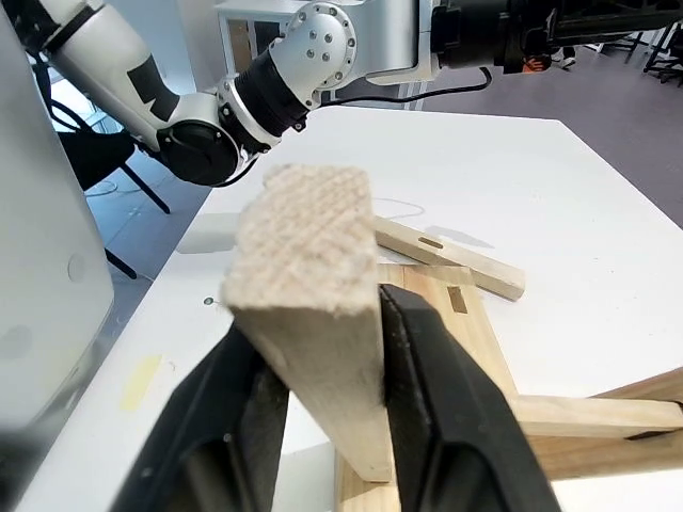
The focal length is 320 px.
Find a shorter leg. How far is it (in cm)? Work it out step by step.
Pixel: (316, 319)
Endpoints: (241, 329), (381, 320)
Size in the image = √((381 - 241)² + (329 - 320)²) = 140 px
True size ≈ 2.5 cm
Distance from the camera = focal length × true size / size in the image = 320 × 2.5 / 140 = 5.7 cm
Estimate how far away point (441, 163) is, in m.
0.57
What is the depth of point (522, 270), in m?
0.35
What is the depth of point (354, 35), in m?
0.26
